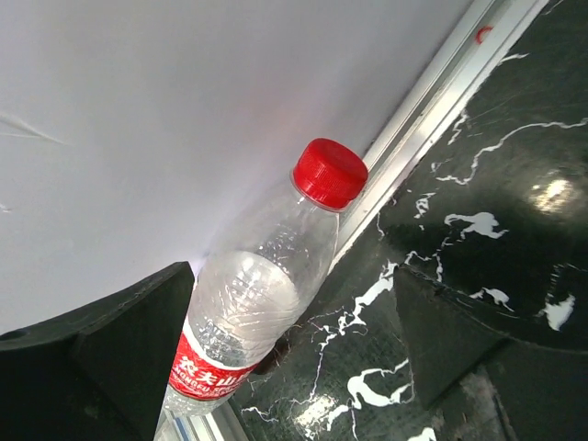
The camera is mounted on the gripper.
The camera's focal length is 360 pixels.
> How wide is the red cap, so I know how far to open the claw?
3.0 centimetres
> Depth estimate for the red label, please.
22.4 centimetres
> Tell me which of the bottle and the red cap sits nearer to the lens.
the red cap
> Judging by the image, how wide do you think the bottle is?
6.2 centimetres
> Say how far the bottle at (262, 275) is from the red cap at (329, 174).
6.8 centimetres
